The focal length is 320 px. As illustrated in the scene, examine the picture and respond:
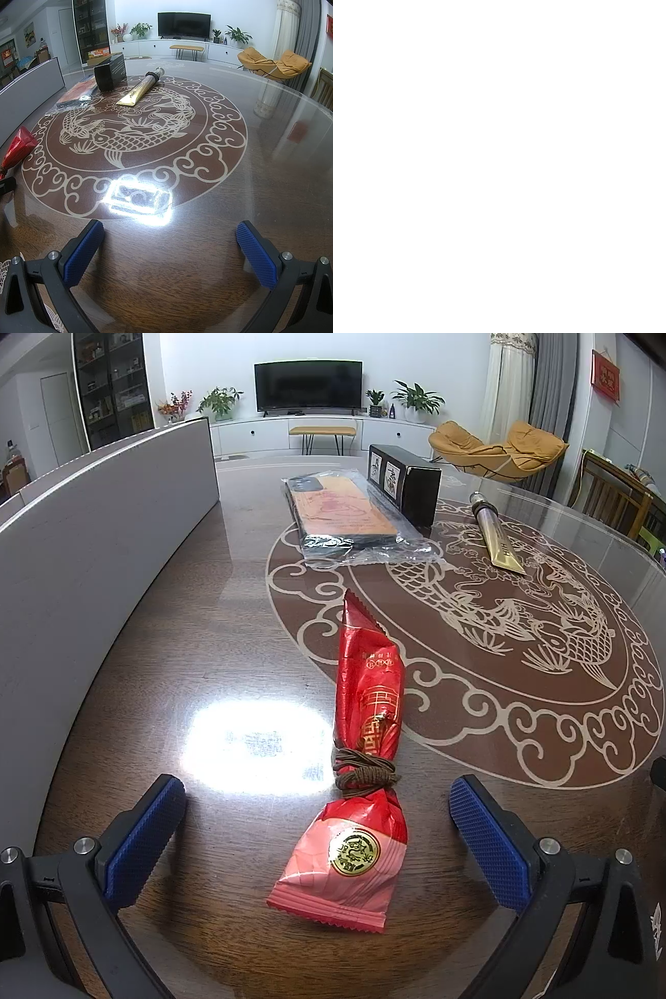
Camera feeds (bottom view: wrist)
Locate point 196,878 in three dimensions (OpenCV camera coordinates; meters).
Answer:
(-0.047, 0.073, 0.084)

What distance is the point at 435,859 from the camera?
0.305 ft

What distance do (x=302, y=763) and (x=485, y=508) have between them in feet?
0.954

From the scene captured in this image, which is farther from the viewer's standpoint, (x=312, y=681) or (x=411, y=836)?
(x=312, y=681)

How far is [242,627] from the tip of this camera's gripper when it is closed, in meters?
0.083

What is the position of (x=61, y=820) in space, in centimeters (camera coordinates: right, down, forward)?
(-11.8, 6.5, 8.7)

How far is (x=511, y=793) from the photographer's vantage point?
108 mm

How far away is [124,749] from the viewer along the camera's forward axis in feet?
0.372

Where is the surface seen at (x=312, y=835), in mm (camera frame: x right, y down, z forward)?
(-5, 46, 77)

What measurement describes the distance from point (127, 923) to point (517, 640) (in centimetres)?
23.6

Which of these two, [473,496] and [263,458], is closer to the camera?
[473,496]

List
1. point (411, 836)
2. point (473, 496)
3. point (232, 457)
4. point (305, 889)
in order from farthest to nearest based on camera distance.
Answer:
1. point (232, 457)
2. point (473, 496)
3. point (411, 836)
4. point (305, 889)

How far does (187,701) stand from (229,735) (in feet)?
0.095

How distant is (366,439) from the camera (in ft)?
6.325

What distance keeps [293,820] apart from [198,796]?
3.8 centimetres

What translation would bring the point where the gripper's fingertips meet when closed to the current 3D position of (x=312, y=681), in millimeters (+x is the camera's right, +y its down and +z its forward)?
(-2, -36, 13)

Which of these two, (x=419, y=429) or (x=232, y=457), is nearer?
(x=419, y=429)

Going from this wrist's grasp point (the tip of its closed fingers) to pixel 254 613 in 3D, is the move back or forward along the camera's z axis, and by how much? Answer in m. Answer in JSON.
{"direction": "forward", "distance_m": 0.041}

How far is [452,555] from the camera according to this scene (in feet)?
0.727

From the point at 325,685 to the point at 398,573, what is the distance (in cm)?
10.3

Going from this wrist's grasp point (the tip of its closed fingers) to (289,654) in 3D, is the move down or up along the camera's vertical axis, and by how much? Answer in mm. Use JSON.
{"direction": "up", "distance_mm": 49}

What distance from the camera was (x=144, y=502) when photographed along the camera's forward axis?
157 millimetres

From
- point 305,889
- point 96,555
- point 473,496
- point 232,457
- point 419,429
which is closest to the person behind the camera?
point 305,889

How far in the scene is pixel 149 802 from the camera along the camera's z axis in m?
0.078

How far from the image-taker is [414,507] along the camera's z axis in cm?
23.7

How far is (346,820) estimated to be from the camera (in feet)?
0.260

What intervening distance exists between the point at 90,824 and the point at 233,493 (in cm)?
33.6
